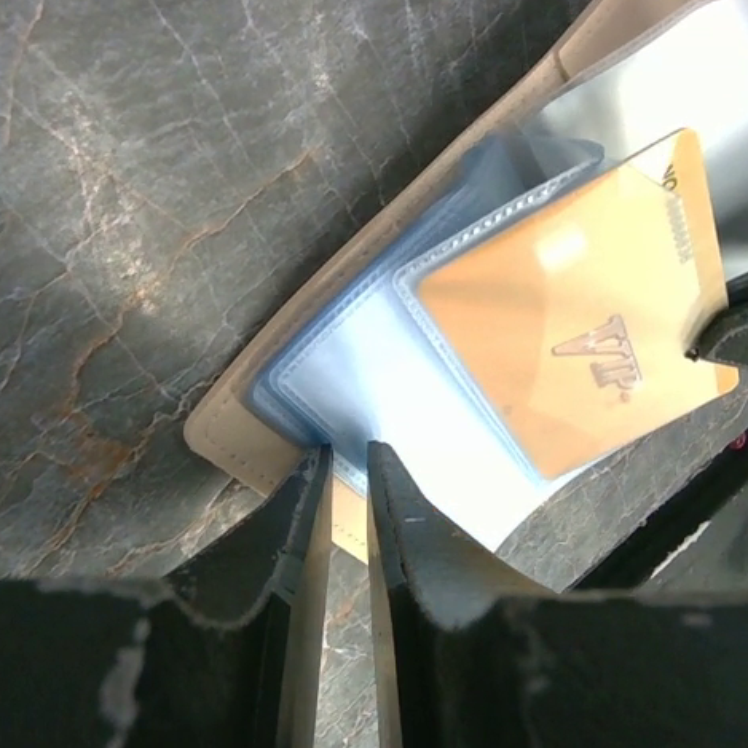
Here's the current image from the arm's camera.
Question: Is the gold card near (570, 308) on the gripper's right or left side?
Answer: From what I can see, right.

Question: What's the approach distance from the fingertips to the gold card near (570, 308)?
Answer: It's 14 millimetres.

